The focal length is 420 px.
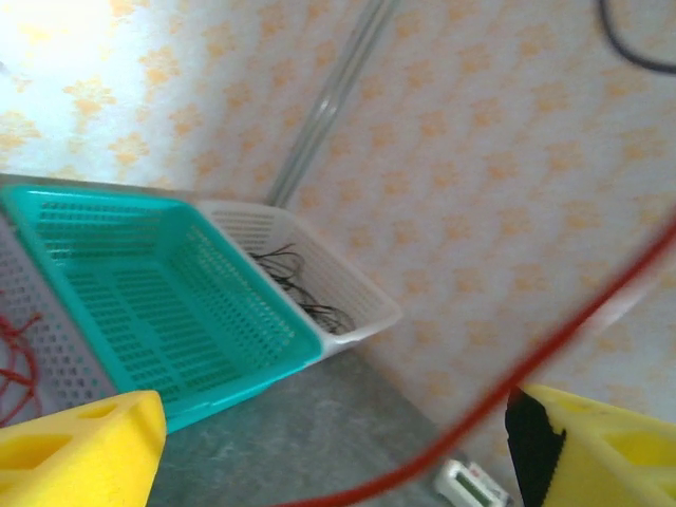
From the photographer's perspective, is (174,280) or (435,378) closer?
(174,280)

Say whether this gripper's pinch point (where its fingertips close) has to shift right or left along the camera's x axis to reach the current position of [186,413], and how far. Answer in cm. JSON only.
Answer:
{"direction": "left", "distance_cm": 12.3}

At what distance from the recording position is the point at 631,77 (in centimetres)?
58.4

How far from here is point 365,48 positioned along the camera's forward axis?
763 mm

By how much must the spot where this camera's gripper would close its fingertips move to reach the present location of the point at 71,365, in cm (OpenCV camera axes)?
(-24.0, 6.7, 28.2)

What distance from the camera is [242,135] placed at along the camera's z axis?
72.3cm

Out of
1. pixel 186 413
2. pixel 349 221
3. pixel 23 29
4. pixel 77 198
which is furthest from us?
pixel 349 221

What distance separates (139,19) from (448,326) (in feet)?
2.126

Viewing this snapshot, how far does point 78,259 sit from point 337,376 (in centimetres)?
41.7

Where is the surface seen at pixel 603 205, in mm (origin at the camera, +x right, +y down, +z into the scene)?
(402, -73, 612)

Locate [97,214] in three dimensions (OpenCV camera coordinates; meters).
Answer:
(-0.317, -0.053, 0.557)

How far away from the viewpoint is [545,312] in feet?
2.169

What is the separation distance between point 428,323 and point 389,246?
160 millimetres

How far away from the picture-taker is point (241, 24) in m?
0.586

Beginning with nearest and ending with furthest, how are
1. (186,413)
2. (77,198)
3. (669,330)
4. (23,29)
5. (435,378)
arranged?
(186,413) → (23,29) → (77,198) → (669,330) → (435,378)

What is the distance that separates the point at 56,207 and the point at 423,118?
1.913 feet

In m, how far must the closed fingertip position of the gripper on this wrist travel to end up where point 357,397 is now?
0.591

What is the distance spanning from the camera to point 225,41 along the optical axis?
0.585 meters

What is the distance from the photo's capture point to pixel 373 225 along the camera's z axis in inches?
31.65

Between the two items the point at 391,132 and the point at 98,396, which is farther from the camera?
the point at 391,132

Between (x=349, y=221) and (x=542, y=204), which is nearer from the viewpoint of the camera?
(x=542, y=204)

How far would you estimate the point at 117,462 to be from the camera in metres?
0.074

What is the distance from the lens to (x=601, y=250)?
2.026ft

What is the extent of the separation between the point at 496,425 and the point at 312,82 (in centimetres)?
69.0

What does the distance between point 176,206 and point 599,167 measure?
64.1 cm

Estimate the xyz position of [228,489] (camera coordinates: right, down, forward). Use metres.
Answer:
(-0.106, 0.238, 0.418)

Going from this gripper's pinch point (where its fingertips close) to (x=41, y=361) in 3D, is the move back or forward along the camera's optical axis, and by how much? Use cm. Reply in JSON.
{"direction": "forward", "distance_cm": 30.9}
